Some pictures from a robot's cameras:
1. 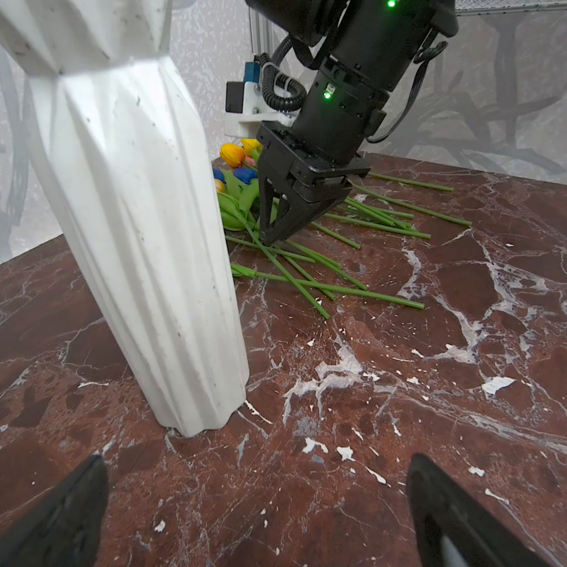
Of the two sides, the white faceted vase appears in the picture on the left.
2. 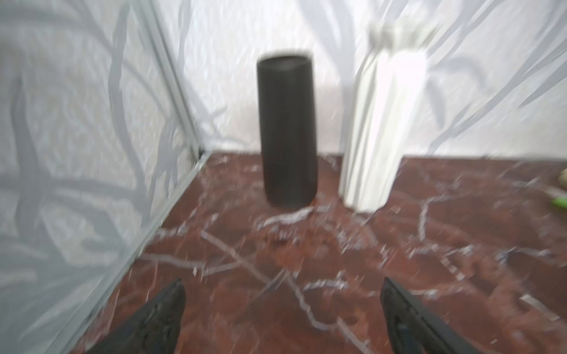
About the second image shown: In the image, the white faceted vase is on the right.
